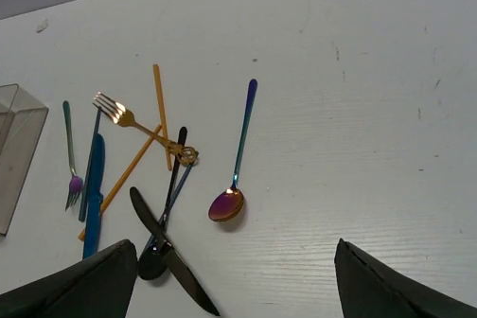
From the end effector fingertips to the iridescent spoon at [228, 203] it is 11 inches.
The distance from the fingertips to the black knife at [175, 265] is 11 inches.
With respect to the fingers, the utensils at [190, 282] is located on the left.
For the fingertips to be even with the utensils at [190, 282], the arm must advance 4 inches.
